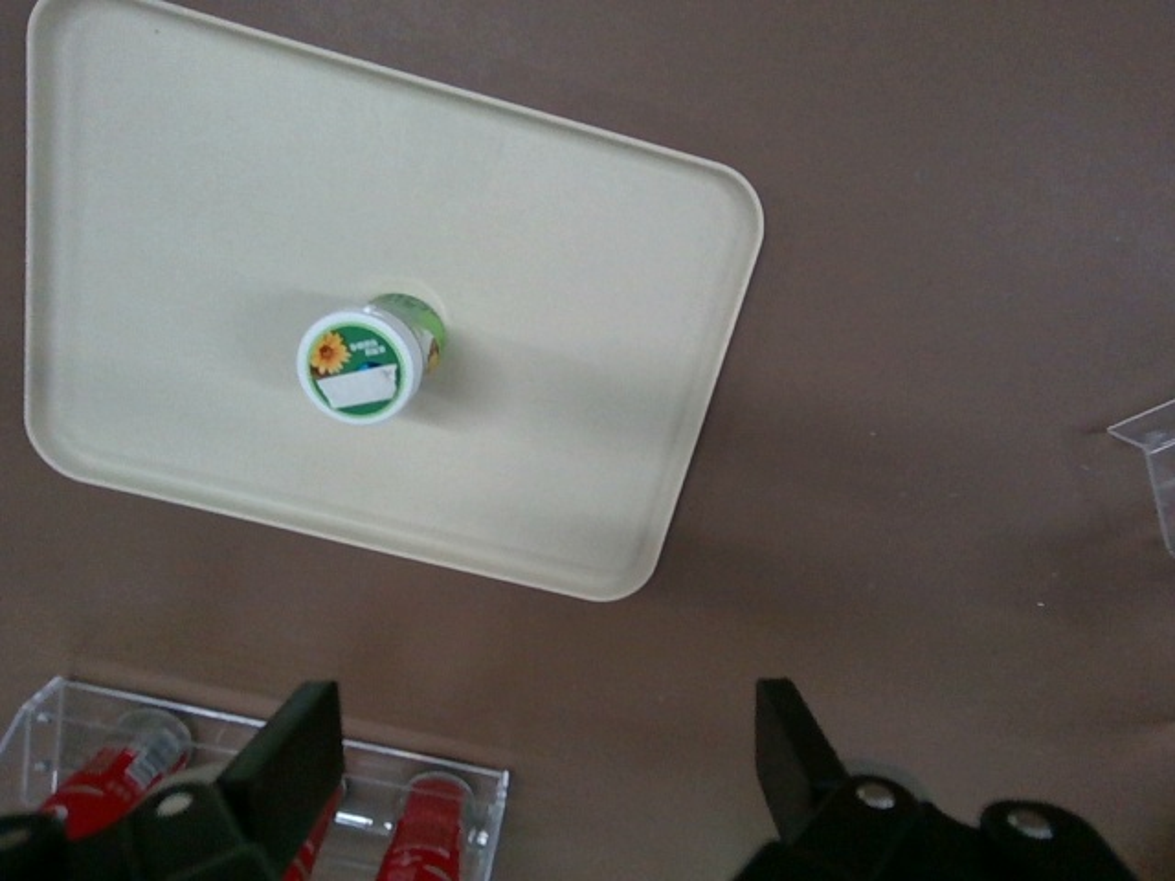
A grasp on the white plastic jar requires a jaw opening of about 50 mm.
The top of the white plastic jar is 85 mm above the table.
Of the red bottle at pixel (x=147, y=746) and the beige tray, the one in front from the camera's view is the beige tray.
